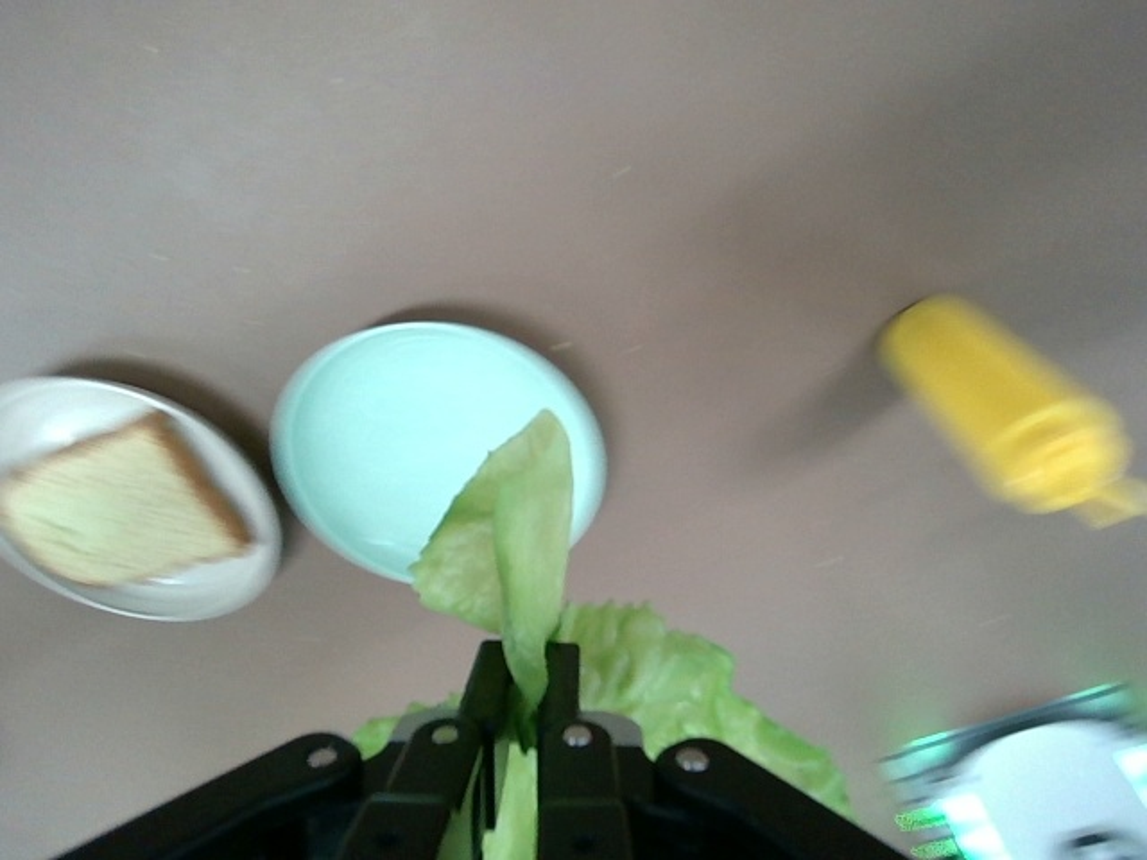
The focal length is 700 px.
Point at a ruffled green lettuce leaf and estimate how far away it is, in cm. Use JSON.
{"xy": [511, 536], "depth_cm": 14.9}
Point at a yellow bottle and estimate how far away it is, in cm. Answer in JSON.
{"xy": [1011, 405], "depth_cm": 29.7}
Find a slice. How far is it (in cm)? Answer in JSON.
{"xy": [115, 502], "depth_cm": 45.8}
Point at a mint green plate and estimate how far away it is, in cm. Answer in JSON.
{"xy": [384, 450], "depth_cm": 45.4}
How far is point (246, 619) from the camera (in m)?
0.55
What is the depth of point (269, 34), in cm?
33.6
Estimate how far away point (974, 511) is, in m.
0.48
